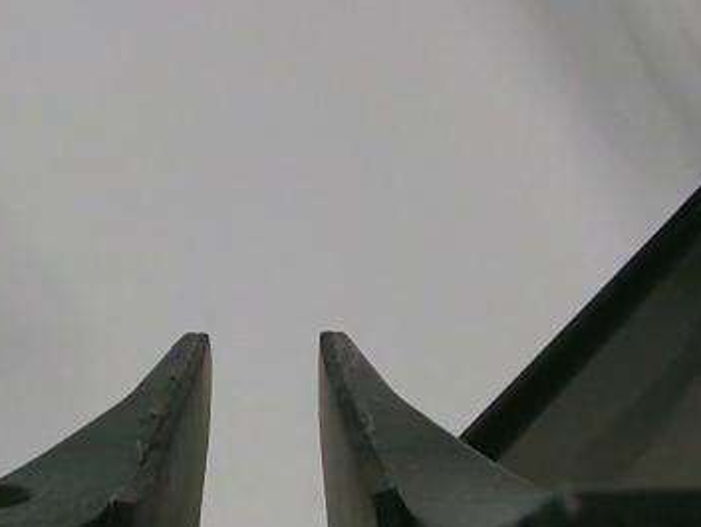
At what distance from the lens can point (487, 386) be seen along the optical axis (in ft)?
1.289

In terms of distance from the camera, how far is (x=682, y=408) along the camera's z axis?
45.3 cm

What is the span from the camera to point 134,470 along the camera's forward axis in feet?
0.263

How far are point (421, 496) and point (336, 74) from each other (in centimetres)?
31.0

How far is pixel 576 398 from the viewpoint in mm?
418

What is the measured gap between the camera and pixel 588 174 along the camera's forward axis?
17.30 inches

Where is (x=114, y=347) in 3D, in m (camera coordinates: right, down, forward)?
(-0.095, 0.032, 0.302)

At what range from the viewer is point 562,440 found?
0.411 meters

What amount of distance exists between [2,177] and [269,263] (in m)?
0.116

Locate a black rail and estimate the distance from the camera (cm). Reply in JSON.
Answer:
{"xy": [662, 293], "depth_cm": 45.6}

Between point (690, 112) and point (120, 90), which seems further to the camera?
point (690, 112)

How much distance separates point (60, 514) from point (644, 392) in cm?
42.2

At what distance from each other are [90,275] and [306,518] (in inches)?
5.54

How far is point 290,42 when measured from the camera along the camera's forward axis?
35.4cm

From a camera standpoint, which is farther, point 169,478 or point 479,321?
point 479,321

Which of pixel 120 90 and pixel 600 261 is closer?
pixel 120 90

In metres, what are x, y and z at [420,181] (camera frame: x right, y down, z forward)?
(0.033, -0.041, 0.383)

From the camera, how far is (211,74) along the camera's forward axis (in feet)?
1.093
